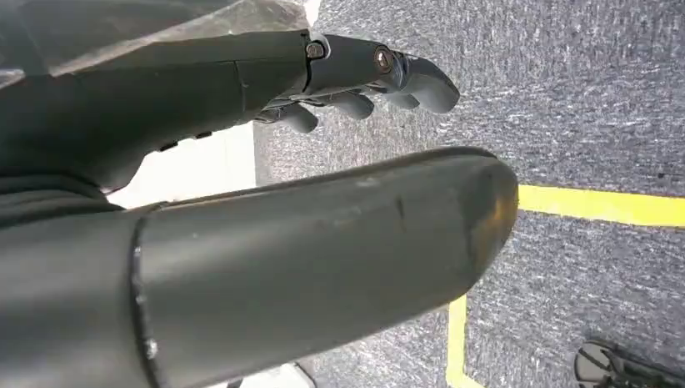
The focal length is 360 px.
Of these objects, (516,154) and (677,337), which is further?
(516,154)

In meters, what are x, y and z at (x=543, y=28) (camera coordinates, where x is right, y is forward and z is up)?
(0.324, 0.561, 0.266)

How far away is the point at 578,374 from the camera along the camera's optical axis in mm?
534

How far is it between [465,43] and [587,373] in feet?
1.962

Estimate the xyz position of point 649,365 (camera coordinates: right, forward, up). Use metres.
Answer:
(0.422, 0.472, -0.236)

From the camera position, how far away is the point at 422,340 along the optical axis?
0.830m

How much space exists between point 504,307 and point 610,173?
296 millimetres

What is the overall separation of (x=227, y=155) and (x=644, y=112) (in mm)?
1324

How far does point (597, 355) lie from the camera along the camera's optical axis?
513mm

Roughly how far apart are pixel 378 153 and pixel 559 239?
468 millimetres

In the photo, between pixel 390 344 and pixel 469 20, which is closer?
pixel 469 20

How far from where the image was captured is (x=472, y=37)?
663mm

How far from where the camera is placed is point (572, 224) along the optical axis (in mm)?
551

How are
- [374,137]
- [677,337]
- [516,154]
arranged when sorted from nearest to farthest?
1. [677,337]
2. [516,154]
3. [374,137]

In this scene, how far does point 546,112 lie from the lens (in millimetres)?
575

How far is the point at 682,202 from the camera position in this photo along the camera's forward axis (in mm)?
443

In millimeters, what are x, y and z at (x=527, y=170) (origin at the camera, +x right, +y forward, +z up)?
(324, 613, 41)

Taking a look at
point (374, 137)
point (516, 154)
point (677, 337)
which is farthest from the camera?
point (374, 137)

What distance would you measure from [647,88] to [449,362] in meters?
0.629

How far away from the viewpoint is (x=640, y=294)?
0.482 metres

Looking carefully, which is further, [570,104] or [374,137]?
[374,137]

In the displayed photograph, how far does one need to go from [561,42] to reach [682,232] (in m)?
0.317

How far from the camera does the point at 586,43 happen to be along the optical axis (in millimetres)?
515
